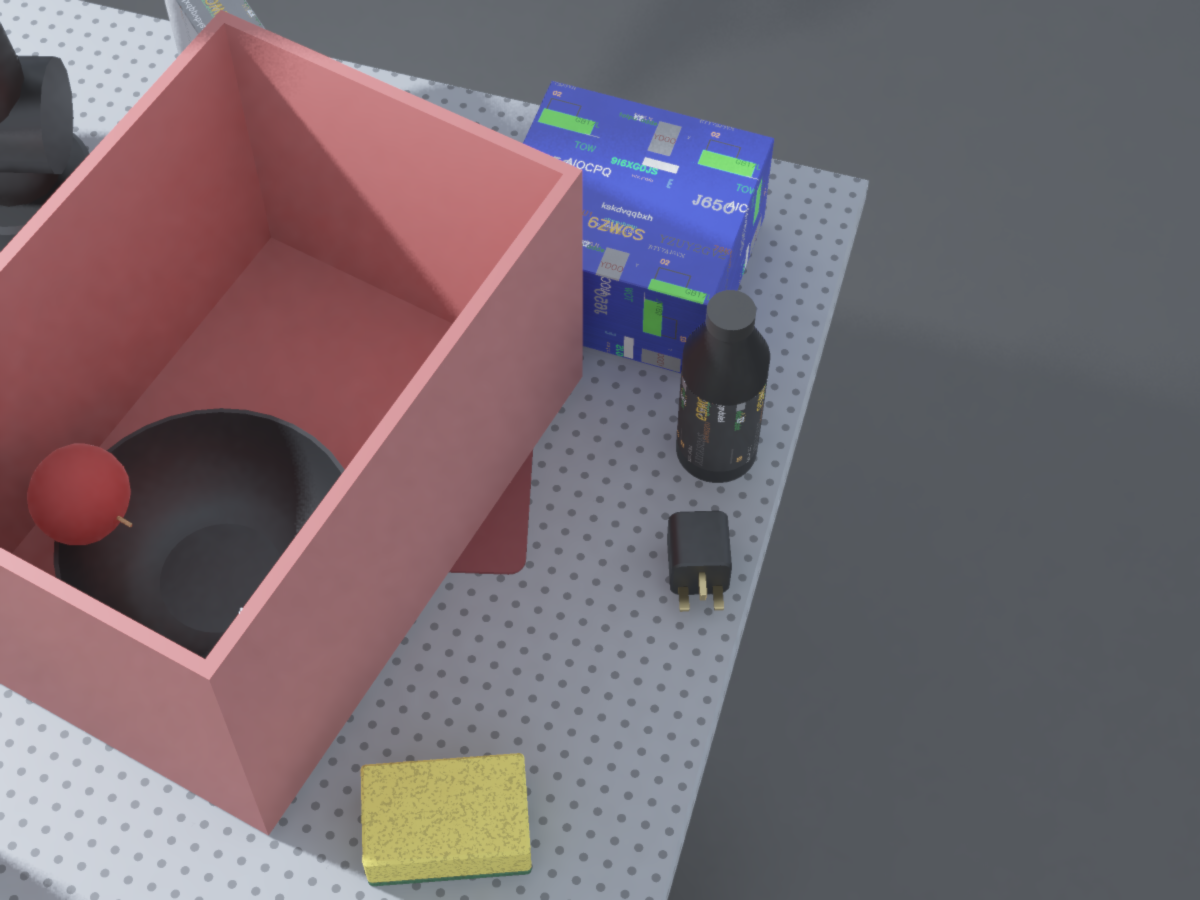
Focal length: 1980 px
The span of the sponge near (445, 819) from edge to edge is 0.1 metres.
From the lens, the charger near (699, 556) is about 1.2 metres away.
